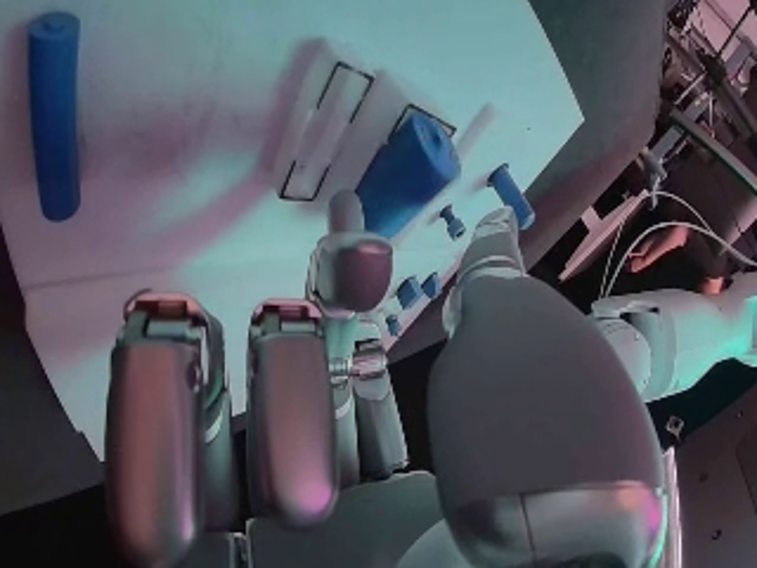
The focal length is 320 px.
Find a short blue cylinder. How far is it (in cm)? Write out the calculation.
Position in the image: (417, 162)
Edges: (380, 154), (426, 201)
Apparent size = √((426 − 380)² + (201 − 154)²) = 66 px
Actual size ≈ 2.7 cm
Distance = focal length × actual size / apparent size = 320 × 2.7 / 66 = 13.1 cm
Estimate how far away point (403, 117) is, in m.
0.13
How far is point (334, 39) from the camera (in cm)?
10.1
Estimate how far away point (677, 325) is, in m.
0.33
